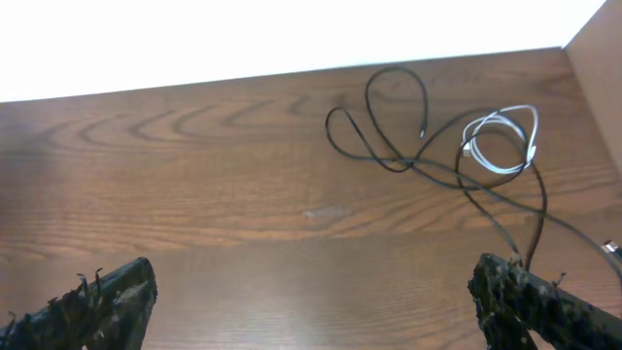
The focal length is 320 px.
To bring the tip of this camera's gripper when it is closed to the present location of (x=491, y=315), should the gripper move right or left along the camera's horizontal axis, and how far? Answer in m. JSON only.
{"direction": "right", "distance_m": 0.050}

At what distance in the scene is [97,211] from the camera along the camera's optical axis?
1.975ft

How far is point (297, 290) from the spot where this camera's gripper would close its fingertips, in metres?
0.45

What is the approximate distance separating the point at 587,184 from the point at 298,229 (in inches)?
19.63

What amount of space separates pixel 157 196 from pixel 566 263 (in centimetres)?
70.9

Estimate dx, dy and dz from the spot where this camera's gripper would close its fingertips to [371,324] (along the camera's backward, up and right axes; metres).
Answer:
(-0.393, -0.199, 0.099)

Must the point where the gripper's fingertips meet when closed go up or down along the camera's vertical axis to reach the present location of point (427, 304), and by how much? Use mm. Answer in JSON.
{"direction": "down", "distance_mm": 170}

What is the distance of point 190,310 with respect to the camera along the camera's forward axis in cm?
52.1

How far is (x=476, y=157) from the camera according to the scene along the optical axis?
565 millimetres

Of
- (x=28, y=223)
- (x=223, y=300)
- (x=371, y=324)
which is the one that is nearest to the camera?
(x=371, y=324)

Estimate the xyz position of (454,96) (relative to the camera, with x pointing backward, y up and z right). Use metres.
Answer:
(-0.616, 0.151, 0.287)

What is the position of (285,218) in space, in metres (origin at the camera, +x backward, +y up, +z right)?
(-0.562, -0.079, -0.040)

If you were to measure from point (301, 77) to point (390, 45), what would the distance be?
0.19 metres

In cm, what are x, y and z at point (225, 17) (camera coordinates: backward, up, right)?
(-52.9, 26.4, -13.8)

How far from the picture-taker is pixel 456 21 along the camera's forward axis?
0.57 metres

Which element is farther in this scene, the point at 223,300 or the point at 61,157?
the point at 61,157

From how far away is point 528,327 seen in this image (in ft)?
0.24

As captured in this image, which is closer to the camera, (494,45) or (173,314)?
(173,314)

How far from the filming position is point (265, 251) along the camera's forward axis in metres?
0.55

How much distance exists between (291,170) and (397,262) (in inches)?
9.66

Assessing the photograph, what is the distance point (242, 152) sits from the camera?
0.62 m

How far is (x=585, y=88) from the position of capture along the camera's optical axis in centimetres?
59.0

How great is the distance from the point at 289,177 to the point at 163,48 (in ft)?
1.10

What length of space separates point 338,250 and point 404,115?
290 millimetres

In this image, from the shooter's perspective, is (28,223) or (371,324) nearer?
(371,324)

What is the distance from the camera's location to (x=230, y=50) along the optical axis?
0.60m

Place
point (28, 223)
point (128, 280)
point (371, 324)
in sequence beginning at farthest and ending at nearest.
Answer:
1. point (28, 223)
2. point (371, 324)
3. point (128, 280)
